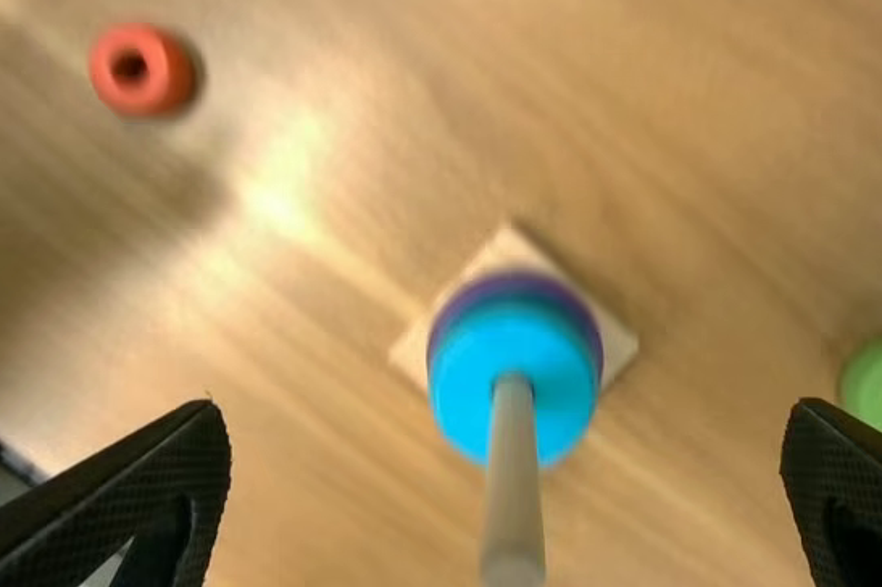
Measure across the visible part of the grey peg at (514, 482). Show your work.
True size: about 1.3 cm
Endpoints: (486, 482), (539, 482)
Apparent size = 539 - 486 = 53 px
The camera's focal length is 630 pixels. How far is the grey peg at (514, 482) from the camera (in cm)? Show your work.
Distance = focal length * true size / apparent size = 630 * 1.3 / 53 = 15.5 cm
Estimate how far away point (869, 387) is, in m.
0.29
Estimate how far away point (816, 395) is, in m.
0.31
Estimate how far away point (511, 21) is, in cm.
29.9
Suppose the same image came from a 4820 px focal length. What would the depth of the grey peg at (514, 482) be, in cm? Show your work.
Distance = focal length * true size / apparent size = 4820 * 1.3 / 53 = 118.2 cm
